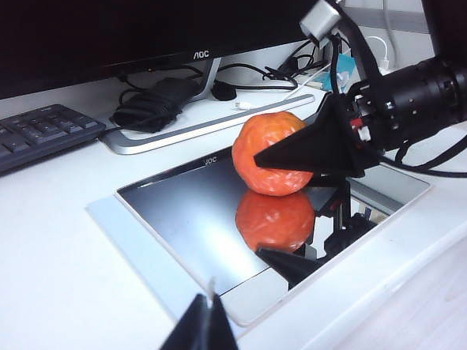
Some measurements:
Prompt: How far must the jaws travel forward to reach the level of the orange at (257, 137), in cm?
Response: Approx. 21.5 centimeters.

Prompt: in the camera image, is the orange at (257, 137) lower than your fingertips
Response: No.

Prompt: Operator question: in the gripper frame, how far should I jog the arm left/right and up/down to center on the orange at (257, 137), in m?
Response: 0.019 meters right, then 0.050 meters down.

